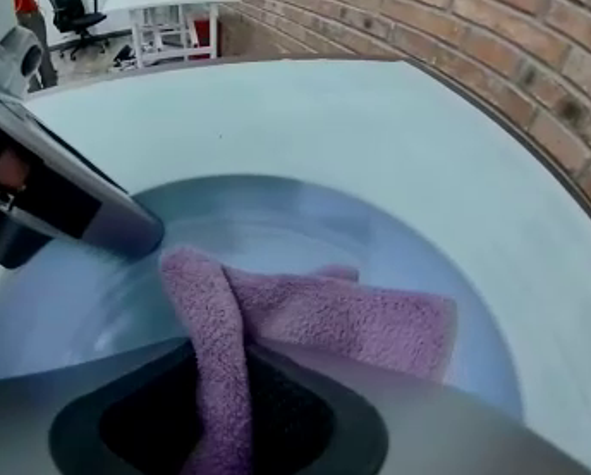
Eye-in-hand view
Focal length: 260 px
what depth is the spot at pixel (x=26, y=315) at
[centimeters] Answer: I'd say 8.0 cm.
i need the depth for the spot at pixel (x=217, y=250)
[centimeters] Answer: About 14.4 cm.
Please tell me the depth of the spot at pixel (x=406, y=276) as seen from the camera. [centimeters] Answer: Its depth is about 15.4 cm.
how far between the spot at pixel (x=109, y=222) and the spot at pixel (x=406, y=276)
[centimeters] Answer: About 15.9 cm apart.
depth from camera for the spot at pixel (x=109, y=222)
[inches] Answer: That's 3.6 in.
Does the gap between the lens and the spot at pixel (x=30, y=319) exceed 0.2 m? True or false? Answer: False
